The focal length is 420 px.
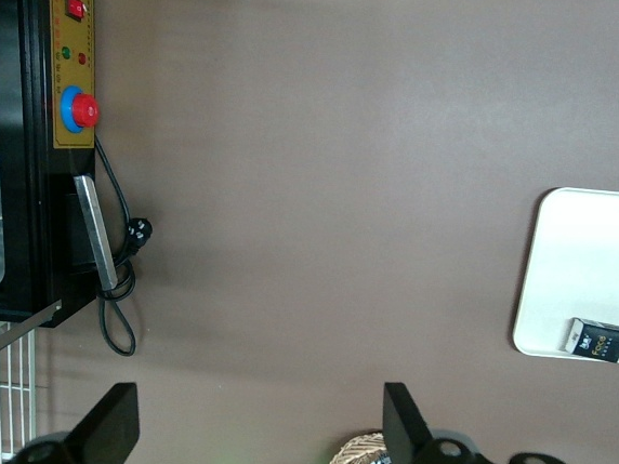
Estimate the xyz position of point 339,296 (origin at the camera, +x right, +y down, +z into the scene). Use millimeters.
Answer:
(45, 98, 633)

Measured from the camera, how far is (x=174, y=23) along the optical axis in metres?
0.565

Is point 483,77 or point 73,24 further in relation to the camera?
point 483,77

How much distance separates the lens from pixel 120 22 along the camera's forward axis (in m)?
0.562

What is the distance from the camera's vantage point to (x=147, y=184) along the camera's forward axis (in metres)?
0.604

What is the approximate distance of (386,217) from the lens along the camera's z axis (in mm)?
607

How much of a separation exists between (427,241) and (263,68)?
336 millimetres

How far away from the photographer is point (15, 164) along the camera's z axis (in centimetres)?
44.6

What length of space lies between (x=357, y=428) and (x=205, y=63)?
0.601 metres

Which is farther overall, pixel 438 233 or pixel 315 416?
pixel 315 416

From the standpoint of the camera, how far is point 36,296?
47.2 cm

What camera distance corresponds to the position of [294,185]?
0.601 meters

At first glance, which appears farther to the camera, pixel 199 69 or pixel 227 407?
pixel 227 407

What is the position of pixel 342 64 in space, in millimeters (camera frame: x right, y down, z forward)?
(44, -227, 570)

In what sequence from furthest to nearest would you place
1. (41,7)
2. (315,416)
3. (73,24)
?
(315,416)
(73,24)
(41,7)

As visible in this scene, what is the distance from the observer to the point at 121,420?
12.2 centimetres

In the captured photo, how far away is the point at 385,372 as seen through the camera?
653 mm

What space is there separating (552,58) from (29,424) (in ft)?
3.182

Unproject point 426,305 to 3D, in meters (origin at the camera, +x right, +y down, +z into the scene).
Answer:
(0.177, 0.111, 0.633)

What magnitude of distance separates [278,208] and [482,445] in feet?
1.651

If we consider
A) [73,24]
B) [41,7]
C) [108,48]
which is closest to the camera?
[41,7]

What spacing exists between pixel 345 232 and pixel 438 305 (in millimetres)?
182

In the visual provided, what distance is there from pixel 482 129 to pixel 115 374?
67.0cm
